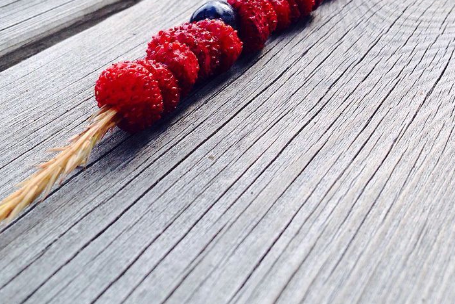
the berry skewer vs the straw skewer tip nearer: the straw skewer tip
farthest of the spot at 13,69 and the spot at 120,180: the spot at 13,69
the red berry at 130,95 camera distance: 17 centimeters
the spot at 395,108 depth: 19 centimeters
the straw skewer tip at 28,191–the red berry at 130,95 distance: 3 centimeters
the spot at 13,114 depth (from camera): 18 centimeters
